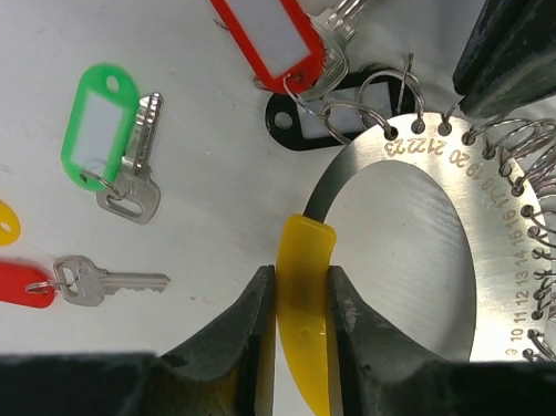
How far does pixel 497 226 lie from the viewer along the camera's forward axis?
0.137 metres

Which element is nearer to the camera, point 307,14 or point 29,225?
point 307,14

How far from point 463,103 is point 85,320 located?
186 mm

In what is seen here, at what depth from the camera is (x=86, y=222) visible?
0.181m

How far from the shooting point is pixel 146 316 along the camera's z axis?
0.198 meters

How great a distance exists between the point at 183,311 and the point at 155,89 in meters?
0.095

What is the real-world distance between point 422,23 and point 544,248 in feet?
0.273

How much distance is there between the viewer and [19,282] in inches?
7.83

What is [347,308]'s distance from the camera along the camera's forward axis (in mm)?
99

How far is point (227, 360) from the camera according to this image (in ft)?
0.236

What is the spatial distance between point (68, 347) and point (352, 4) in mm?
202

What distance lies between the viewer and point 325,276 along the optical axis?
13.4 centimetres

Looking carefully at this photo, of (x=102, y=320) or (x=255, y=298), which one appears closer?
(x=255, y=298)

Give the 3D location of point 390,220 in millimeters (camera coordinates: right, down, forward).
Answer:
(41, 5, 154)

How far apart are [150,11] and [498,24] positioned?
10.5cm

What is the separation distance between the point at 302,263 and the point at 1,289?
15.2 cm

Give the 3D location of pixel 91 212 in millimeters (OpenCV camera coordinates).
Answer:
(-75, 2, 179)

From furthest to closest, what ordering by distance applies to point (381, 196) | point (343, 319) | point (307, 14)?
point (381, 196) > point (307, 14) > point (343, 319)

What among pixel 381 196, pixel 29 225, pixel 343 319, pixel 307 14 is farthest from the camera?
pixel 29 225

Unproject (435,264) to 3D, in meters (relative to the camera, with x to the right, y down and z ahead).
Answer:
(0.059, 0.021, 0.157)

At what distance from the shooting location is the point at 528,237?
137 millimetres

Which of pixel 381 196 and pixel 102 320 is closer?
pixel 381 196

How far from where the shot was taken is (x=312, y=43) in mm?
130
